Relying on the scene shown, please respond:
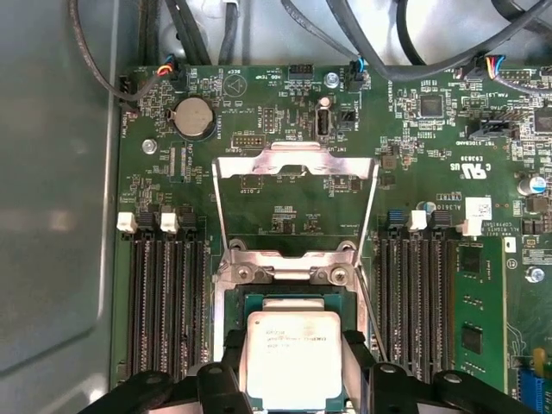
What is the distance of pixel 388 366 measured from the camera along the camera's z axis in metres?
0.110

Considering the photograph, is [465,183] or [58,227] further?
[465,183]

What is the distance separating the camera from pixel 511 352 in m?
0.166

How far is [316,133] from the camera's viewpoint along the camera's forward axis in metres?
0.163

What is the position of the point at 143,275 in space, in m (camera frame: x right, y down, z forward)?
(-0.065, 0.032, 0.171)

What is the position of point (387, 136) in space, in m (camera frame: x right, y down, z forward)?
(0.058, -0.038, 0.176)

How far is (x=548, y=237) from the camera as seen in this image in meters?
0.170

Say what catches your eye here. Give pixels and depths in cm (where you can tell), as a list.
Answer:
- cover (297, 160)
- cpu (293, 366): 15.3 cm
- coin battery (194, 116): 17.3 cm

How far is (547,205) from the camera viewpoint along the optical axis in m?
0.168

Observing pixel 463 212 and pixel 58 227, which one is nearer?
pixel 58 227

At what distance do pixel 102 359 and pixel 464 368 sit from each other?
17.1 centimetres

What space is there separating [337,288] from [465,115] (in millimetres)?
111

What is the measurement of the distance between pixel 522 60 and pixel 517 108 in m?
0.036

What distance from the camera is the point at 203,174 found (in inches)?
6.95

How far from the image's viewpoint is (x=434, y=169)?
174 millimetres

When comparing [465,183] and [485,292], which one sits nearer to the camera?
[485,292]

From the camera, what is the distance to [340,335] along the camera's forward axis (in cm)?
15.4

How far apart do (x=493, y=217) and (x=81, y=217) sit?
19.7 centimetres
